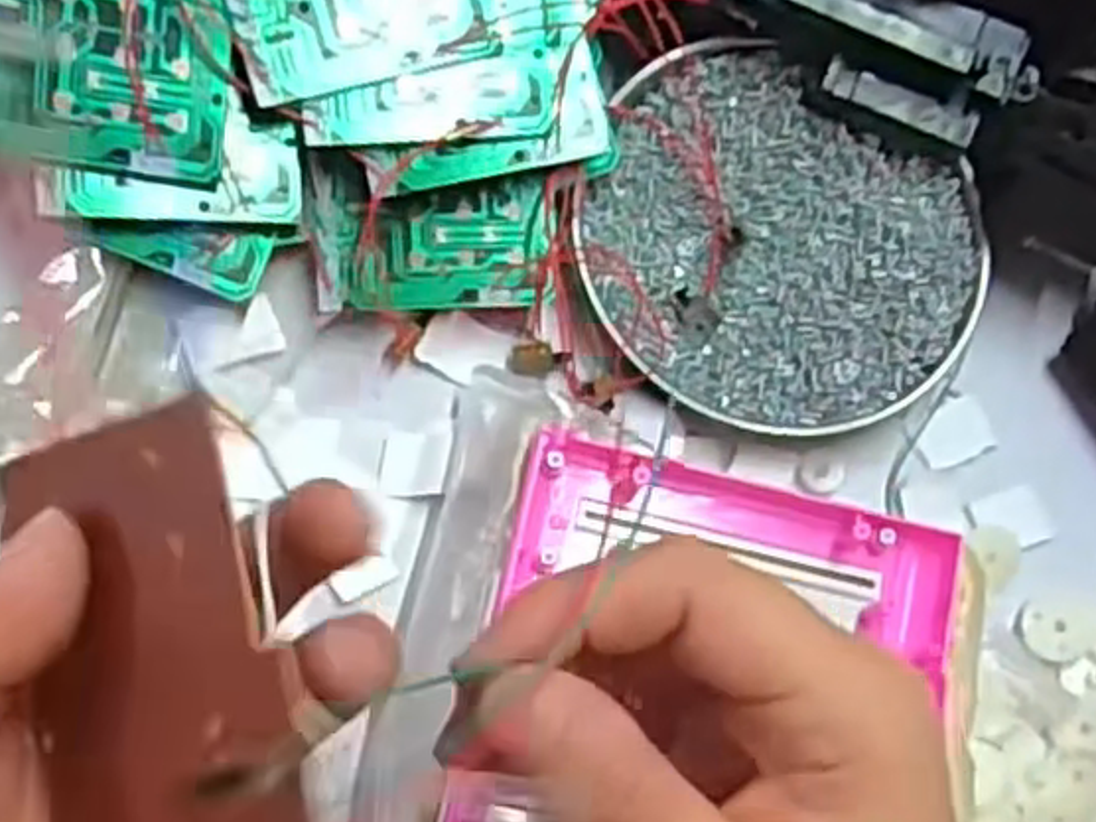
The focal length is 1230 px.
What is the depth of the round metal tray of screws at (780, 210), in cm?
40.5
